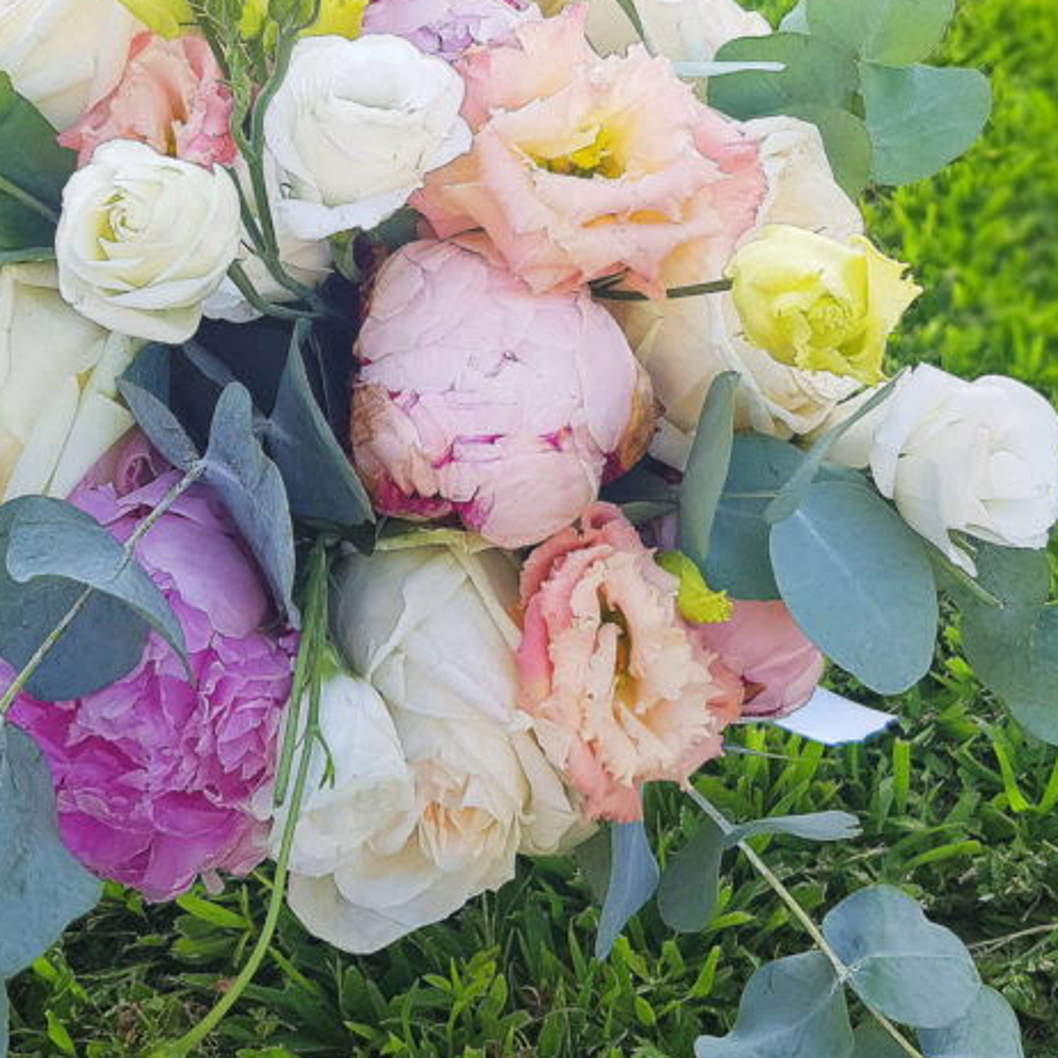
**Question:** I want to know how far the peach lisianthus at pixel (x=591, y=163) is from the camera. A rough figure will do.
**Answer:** 622 millimeters.

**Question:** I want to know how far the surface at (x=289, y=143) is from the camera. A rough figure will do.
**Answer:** 604 millimeters.

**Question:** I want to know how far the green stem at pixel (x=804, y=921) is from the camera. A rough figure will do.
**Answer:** 668 millimeters.

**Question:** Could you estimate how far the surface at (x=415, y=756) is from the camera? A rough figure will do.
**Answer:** 640 millimeters.

